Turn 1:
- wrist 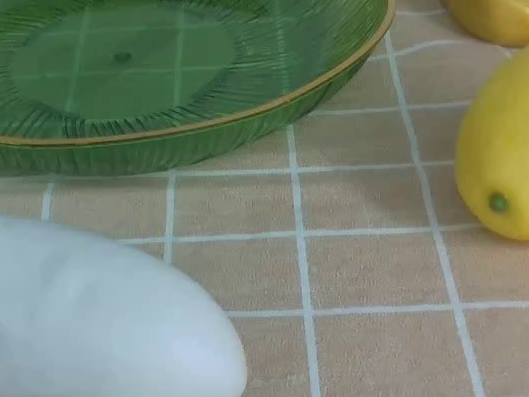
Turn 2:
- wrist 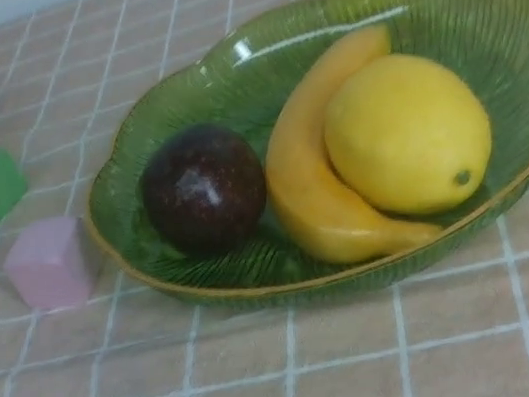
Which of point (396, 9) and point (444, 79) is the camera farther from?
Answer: point (396, 9)
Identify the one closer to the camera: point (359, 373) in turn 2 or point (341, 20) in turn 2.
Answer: point (359, 373) in turn 2
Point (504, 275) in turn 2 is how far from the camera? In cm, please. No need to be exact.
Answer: 40 centimeters
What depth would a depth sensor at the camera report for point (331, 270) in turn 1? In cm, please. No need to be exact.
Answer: 32 centimeters
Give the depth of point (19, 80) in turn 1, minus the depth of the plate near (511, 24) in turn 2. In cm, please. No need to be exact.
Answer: -7 centimeters
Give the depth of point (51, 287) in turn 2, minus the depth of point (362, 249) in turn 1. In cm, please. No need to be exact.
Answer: 15 centimeters
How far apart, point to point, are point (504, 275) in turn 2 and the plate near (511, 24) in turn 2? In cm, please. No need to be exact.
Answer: 16 centimeters
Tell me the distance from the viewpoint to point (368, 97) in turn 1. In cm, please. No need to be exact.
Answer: 40 centimeters
